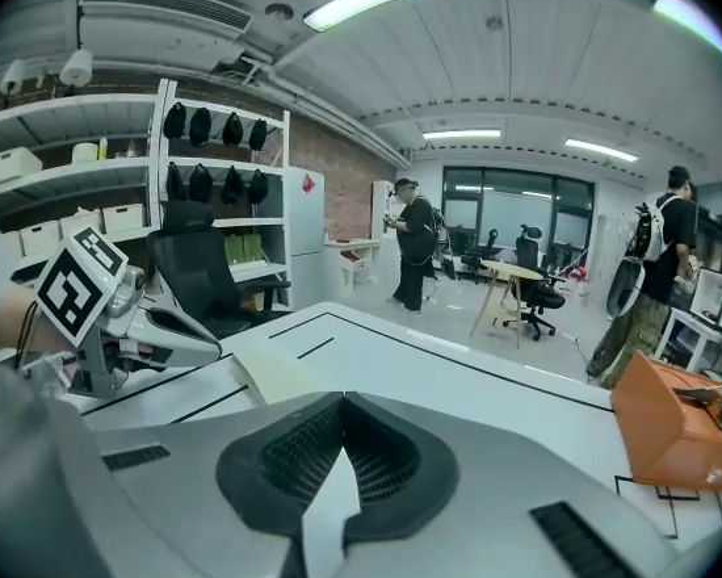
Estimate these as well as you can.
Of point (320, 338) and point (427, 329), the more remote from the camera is point (427, 329).
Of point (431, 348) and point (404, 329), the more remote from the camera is point (404, 329).
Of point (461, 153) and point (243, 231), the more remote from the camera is point (461, 153).
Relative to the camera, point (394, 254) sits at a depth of 3.94 meters.
